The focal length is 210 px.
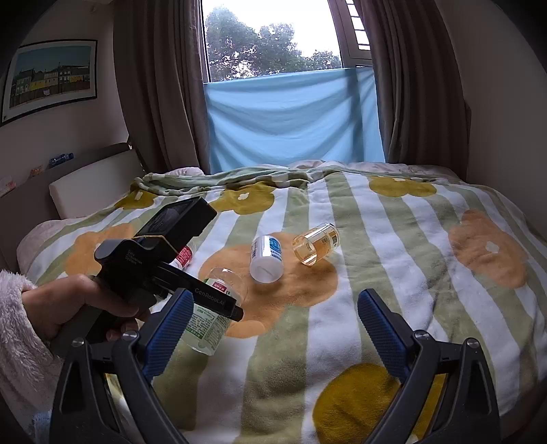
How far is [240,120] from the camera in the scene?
1.201 m

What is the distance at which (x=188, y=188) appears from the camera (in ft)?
2.974

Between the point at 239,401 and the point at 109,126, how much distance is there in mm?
1860

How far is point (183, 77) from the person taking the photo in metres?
0.979

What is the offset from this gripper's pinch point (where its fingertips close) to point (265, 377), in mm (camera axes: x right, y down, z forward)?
(-12, 147, 90)

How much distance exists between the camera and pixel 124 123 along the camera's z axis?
120.9cm

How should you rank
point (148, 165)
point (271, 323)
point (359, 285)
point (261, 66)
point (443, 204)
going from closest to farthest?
point (271, 323) → point (359, 285) → point (443, 204) → point (261, 66) → point (148, 165)

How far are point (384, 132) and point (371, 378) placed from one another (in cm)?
124.5

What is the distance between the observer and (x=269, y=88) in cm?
108.4

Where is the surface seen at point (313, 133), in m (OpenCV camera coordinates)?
(0.248, -0.617, 1.191)

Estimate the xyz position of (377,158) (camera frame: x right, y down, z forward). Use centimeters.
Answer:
(67.1, -48.3, 118.5)

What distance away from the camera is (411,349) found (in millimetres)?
62

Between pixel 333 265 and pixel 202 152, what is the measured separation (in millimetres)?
1167

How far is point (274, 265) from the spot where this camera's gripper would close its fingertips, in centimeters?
25.0

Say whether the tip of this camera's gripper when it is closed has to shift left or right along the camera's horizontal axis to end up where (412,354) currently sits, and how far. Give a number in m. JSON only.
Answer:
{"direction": "right", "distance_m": 0.055}

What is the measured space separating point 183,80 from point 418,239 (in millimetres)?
1469

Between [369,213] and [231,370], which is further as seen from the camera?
[369,213]

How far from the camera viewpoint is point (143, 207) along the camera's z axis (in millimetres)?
793

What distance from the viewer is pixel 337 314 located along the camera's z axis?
0.969 ft

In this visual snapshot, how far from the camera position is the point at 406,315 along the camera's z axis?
0.260 m

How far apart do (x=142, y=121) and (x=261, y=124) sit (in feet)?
2.845

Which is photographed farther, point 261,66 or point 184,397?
point 261,66

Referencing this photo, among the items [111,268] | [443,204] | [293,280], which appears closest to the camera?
[111,268]

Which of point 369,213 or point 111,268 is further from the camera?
point 369,213

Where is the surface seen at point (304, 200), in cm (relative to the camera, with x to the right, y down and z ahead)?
(9.8, -10.2, 66.9)

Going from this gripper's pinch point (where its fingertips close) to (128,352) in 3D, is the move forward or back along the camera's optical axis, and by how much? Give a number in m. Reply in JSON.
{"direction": "back", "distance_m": 0.071}

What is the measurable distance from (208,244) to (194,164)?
88.0 centimetres
